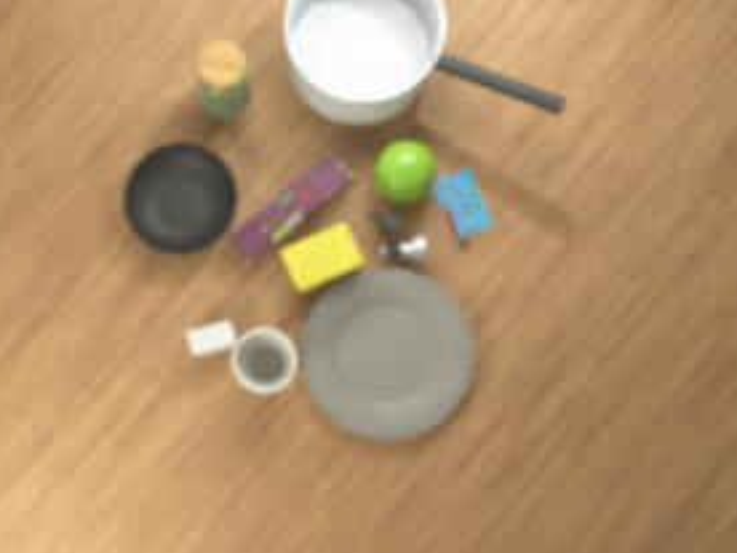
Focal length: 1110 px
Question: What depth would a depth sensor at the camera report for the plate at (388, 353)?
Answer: Approx. 1.48m.

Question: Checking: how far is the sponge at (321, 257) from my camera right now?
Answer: Approx. 1.46m.

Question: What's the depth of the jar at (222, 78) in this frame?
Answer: Approx. 1.38m.

